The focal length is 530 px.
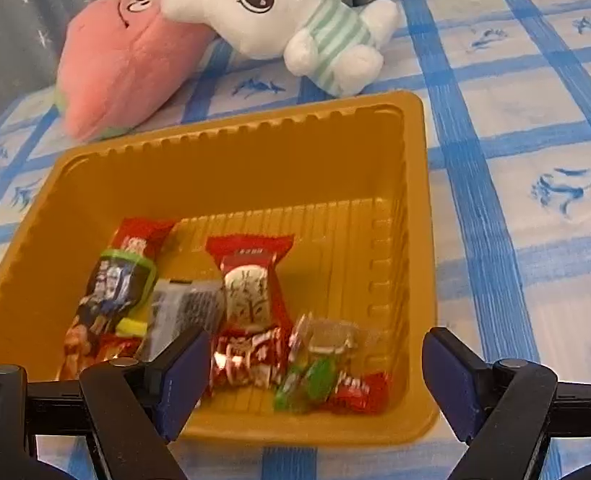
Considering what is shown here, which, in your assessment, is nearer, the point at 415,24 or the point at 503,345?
the point at 503,345

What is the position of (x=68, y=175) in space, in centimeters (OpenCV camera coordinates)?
(-17.3, -4.8, 38.4)

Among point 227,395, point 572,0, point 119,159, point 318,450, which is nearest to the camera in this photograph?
point 318,450

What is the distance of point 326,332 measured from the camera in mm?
288

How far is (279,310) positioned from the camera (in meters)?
0.30

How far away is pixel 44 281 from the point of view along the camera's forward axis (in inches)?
13.54

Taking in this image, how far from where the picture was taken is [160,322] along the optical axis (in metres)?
0.31

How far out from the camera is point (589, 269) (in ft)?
0.91

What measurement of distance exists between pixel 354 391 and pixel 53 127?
20.80 inches

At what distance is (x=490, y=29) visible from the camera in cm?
49.6

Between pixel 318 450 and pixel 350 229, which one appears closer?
pixel 318 450

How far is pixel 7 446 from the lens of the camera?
6.4 cm

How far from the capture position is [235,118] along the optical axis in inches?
13.79

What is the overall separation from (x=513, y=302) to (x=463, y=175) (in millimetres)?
112

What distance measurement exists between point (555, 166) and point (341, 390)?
0.708 feet

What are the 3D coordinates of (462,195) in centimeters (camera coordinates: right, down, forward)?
(11.1, -2.9, 34.7)

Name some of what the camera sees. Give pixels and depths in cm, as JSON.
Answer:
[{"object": "white rabbit plush", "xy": [290, 13], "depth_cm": 41.2}]

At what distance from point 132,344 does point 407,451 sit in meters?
0.17
